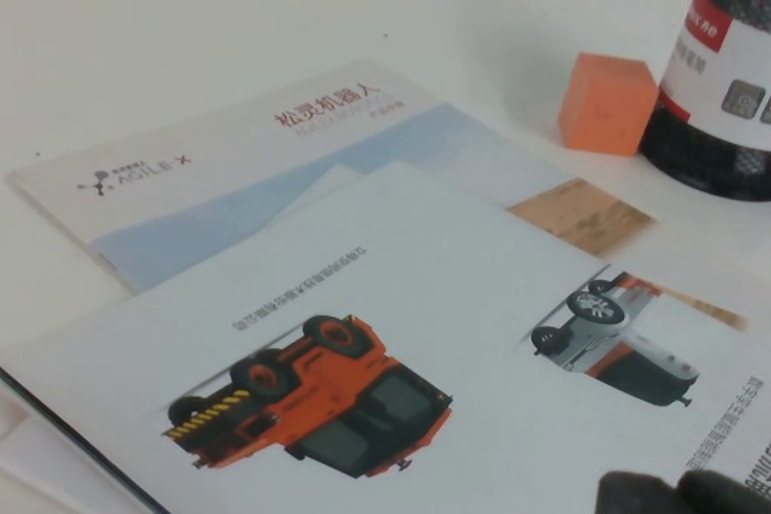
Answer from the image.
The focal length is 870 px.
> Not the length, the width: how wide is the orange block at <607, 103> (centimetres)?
That'd be about 4.5 cm.
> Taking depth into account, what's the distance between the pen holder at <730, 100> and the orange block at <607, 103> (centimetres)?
It comes to 5.7 cm.
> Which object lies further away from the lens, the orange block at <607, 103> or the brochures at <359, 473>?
The orange block, by depth.
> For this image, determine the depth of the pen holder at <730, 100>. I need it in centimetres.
Close to 39.4 cm.
